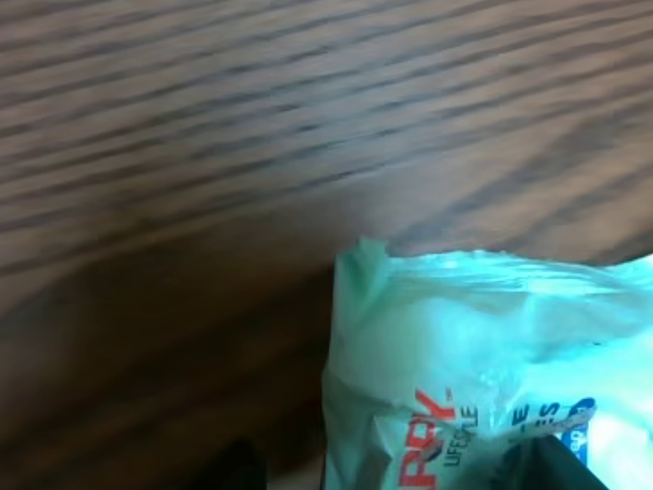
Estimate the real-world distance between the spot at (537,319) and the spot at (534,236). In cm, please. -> That's roughly 3.0 centimetres.
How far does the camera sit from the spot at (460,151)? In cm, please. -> 11.3 centimetres, roughly.
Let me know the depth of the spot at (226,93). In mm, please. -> Looks like 110 millimetres.
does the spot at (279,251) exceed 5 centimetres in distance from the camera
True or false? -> True
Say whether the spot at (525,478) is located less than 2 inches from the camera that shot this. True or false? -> False
